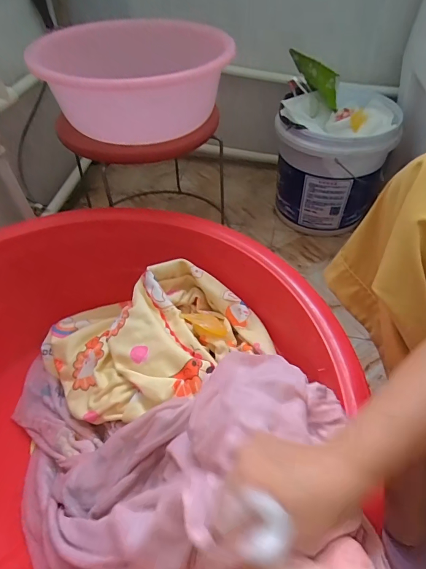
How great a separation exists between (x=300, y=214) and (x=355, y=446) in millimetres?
679

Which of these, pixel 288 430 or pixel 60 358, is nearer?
pixel 288 430

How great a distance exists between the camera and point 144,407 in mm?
491

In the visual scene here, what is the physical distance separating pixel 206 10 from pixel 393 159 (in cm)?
67.6

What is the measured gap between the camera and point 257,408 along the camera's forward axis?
1.145 feet

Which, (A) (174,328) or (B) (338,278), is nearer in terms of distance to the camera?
(B) (338,278)

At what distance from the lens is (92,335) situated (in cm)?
62.2

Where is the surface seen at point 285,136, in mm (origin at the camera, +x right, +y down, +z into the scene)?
(151, -309, 765)

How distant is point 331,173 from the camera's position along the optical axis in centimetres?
76.7

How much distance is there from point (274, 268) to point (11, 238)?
0.42 m

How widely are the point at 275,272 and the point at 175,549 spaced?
35.8cm

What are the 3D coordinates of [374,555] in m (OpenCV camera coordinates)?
(0.124, 0.209, 0.283)

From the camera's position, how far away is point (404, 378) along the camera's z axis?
0.911 ft

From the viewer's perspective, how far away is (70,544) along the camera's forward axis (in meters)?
0.41

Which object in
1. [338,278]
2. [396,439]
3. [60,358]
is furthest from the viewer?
[60,358]

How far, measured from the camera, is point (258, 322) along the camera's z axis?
0.57 m

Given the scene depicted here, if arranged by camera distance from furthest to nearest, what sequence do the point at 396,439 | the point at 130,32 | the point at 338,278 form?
the point at 130,32, the point at 338,278, the point at 396,439

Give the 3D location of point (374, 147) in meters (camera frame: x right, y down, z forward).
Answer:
(0.315, -0.268, 0.717)

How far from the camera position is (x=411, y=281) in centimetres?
34.5

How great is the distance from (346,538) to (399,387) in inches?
4.43

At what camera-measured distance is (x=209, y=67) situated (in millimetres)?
529

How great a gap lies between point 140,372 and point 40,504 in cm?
22.0

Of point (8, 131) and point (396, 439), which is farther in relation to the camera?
point (8, 131)
